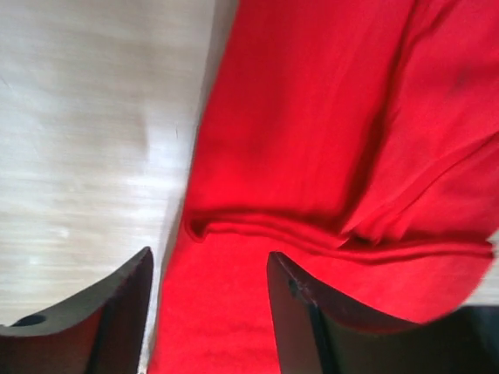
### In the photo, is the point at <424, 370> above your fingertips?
No

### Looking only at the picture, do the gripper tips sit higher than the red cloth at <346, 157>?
No

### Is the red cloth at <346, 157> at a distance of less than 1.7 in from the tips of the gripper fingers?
No

